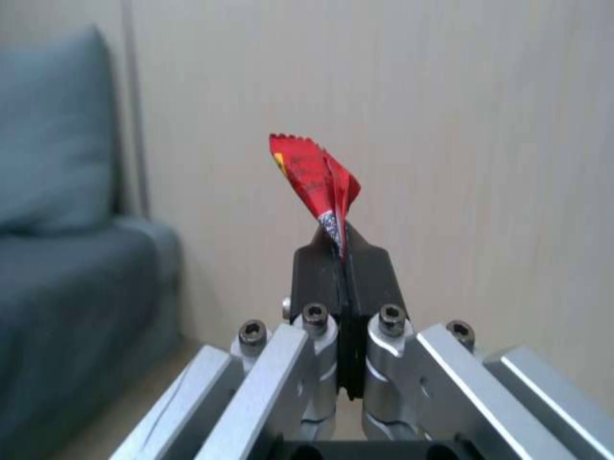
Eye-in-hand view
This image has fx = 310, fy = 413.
<question>Looking at this photo, what's the depth of the spot at 398,187? Answer in a sentence.</question>
<answer>That's 63.5 cm.</answer>
<question>Less than 54 cm from the camera: is that where the spot at 220,153 is? Return a boolean.</question>
<answer>False</answer>
<question>The spot at 208,81 closer than the spot at 213,257? Return a boolean.</question>
<answer>True</answer>
<question>How far is the spot at 30,310 located from the spot at 213,257? Tell me briefly.</question>
<answer>roughly 40.7 cm</answer>
<question>So how far away from us is the spot at 110,406 in this picture? Answer in a sentence.</question>
<answer>The spot at 110,406 sits about 75.3 cm away.</answer>
<question>Please tell me the depth of the spot at 97,430 as seen from the camera. Answer in a sentence.</question>
<answer>The depth is 69.6 cm.</answer>
